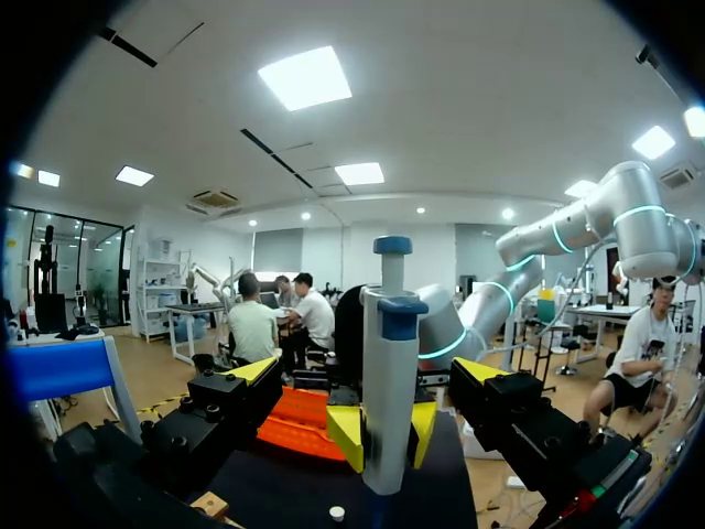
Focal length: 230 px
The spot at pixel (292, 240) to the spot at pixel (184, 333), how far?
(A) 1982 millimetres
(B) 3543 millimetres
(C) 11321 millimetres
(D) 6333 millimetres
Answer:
B
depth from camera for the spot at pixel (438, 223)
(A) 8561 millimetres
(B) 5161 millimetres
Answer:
B
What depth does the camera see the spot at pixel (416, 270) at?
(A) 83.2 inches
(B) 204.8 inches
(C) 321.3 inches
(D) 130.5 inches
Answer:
B
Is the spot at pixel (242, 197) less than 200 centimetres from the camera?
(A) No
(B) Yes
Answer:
A
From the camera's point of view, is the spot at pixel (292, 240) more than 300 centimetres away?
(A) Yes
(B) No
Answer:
A
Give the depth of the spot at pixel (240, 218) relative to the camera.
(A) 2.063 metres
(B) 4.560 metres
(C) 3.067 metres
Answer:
B
